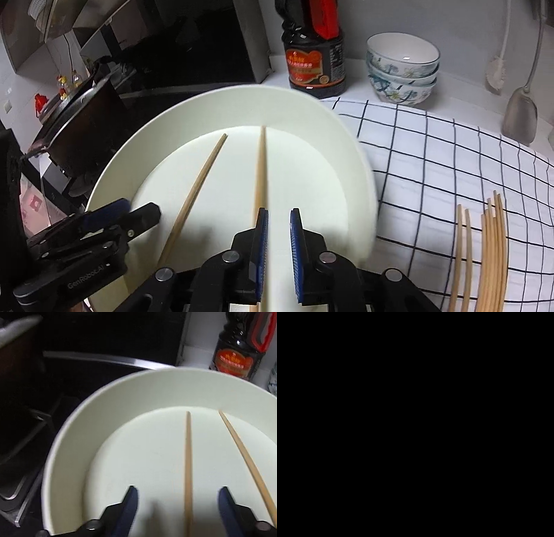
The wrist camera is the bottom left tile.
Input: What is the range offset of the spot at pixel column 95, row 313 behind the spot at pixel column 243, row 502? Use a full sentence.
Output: Relative to the camera, the spot at pixel column 95, row 313 is deeper than the spot at pixel column 243, row 502 by 199 mm.
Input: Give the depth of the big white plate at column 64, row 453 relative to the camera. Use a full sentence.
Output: From the lens, the big white plate at column 64, row 453 is about 141 mm away.
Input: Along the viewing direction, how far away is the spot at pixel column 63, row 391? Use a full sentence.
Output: The spot at pixel column 63, row 391 appears at a camera distance of 235 mm.
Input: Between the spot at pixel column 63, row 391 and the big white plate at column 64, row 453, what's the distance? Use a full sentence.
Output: The distance of the spot at pixel column 63, row 391 from the big white plate at column 64, row 453 is about 123 mm.
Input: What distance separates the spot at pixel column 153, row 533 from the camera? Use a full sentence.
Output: The camera sees the spot at pixel column 153, row 533 at a depth of 136 mm.
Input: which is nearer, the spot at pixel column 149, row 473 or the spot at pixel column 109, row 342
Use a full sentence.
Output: Looking at the spot at pixel column 149, row 473 and the spot at pixel column 109, row 342, what sits nearer the lens is the spot at pixel column 149, row 473.
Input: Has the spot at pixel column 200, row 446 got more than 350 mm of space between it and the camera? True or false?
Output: False
